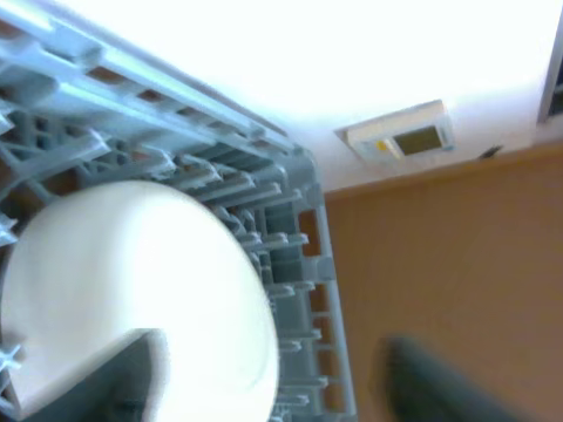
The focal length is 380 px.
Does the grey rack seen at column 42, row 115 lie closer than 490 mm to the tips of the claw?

Yes

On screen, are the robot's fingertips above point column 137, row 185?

No

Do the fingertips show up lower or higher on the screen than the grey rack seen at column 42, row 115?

Lower

